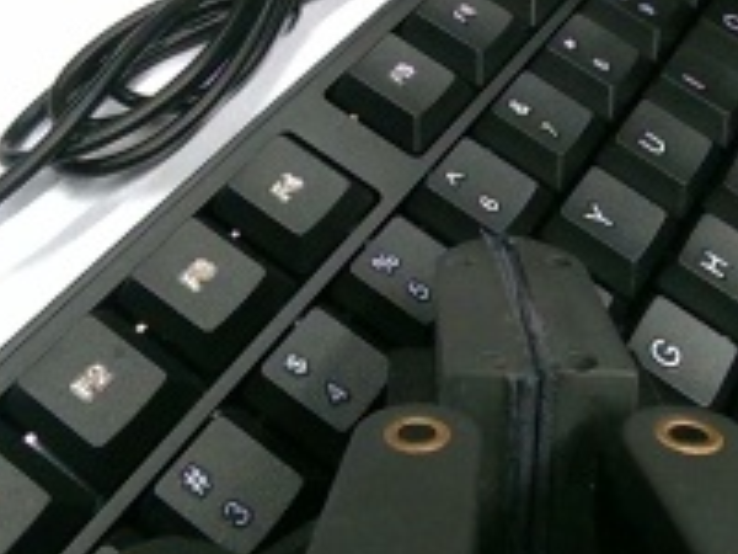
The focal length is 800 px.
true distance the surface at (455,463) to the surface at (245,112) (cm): 10.4
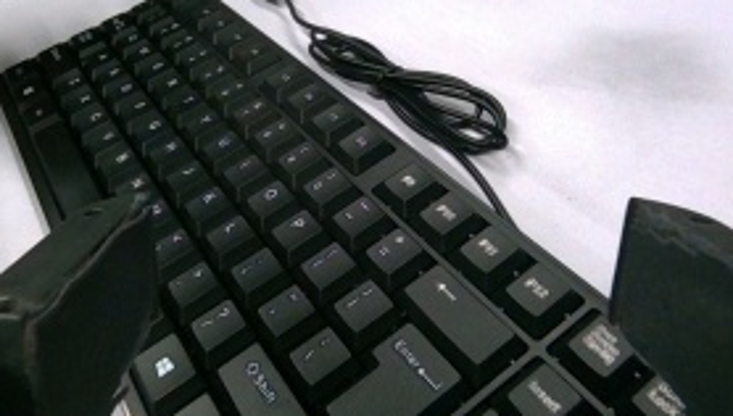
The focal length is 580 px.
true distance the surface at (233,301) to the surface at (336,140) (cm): 7.5
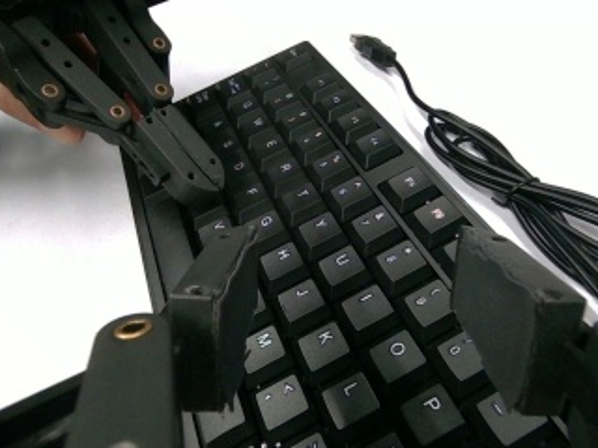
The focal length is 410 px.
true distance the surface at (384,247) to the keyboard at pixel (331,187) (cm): 3.9
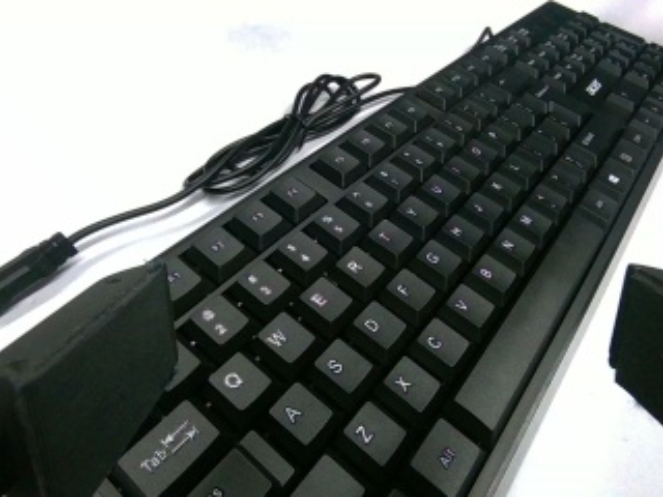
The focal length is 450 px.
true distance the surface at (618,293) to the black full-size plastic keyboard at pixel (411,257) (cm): 9.8
